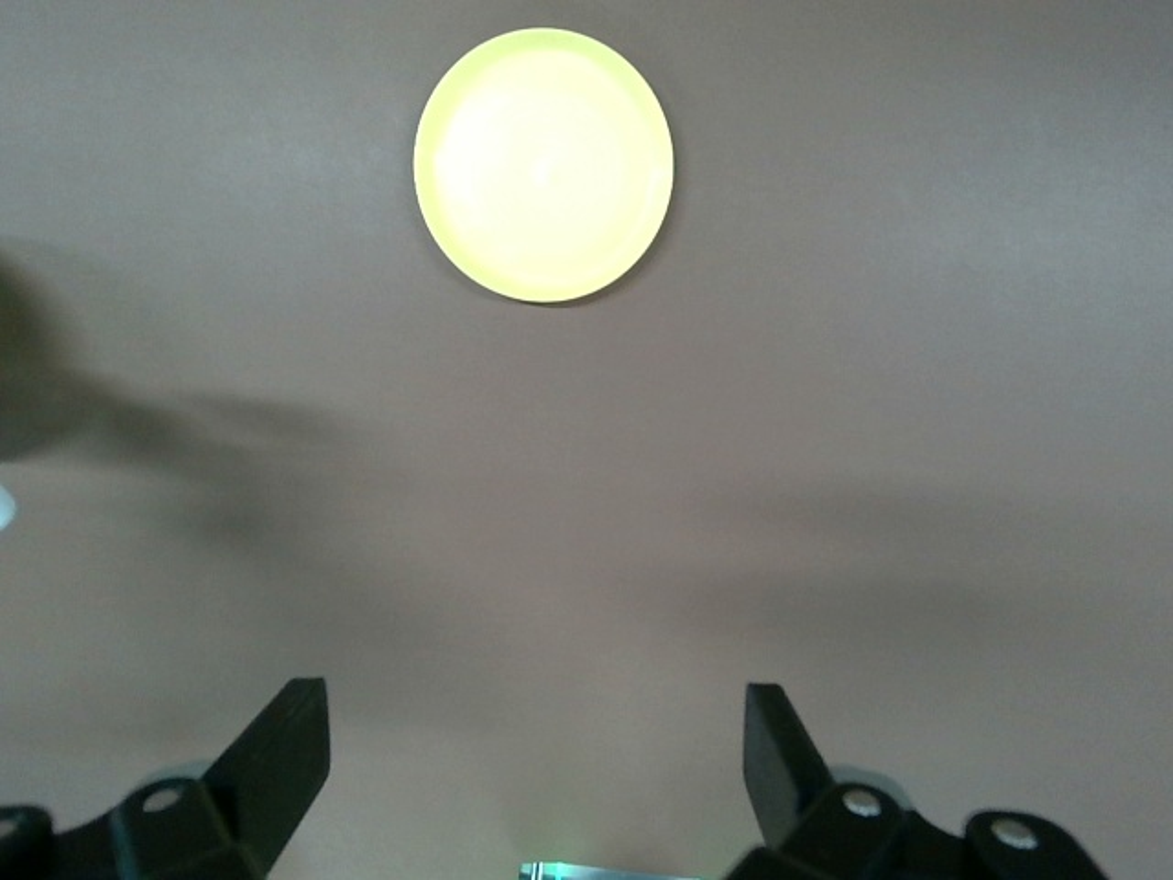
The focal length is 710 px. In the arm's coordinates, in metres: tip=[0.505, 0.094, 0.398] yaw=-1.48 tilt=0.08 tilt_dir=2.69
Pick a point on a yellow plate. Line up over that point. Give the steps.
Yellow plate: at (543, 142)
Spot straight below the gripper: (592, 426)
Gap right in the picture ~ -0.033 m
Gap up in the picture ~ 0.211 m
Picture right, in the arm's axes = (cos(yaw), sin(yaw)) = (cos(-1.48), sin(-1.48)) = (0.091, -0.996)
Picture up, in the arm's axes = (-sin(yaw), cos(yaw)) = (0.996, 0.091)
Move = gap right * picture right + gap up * picture up = -0.033 * (0.091, -0.996) + 0.211 * (0.996, 0.091) = (0.207, 0.052) m
Goal = tip + move = (0.505, 0.094) + (0.207, 0.052) = (0.712, 0.146) m
Distance to move = sqrt(0.207**2 + 0.052**2) = 0.213 m
Already lined up (within 0.02 m)? 0.213 >= 0.02, so no
